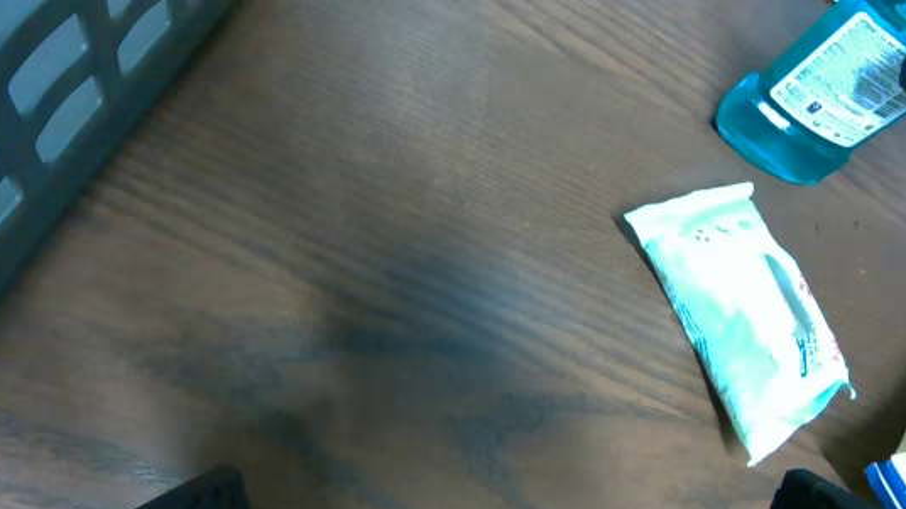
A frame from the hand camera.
Could the gripper sweep through the whole right half of the photo and hit the white wipes pack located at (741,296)?
Yes
If the photo is revealed on screen with a downward wipe, which of the teal mouthwash bottle located at (803,110) or the white wipes pack shows up first?
The teal mouthwash bottle
Suppose you trimmed away the left half of the picture. Would most of the white wipes pack remain?
Yes
